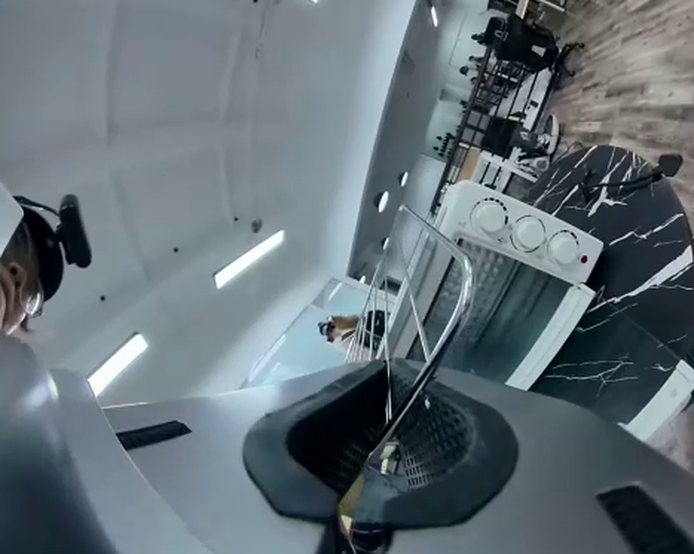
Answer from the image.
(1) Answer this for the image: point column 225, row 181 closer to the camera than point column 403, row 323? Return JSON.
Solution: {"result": false}
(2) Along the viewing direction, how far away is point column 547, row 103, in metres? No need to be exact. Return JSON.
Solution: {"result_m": 1.5}
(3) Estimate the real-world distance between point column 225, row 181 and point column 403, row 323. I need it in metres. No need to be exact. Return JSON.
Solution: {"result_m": 3.4}
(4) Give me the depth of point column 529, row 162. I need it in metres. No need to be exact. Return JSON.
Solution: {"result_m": 1.6}
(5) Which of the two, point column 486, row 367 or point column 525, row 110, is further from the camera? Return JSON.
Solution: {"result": "point column 525, row 110"}
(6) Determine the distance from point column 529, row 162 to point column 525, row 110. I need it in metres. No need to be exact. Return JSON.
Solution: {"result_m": 1.2}
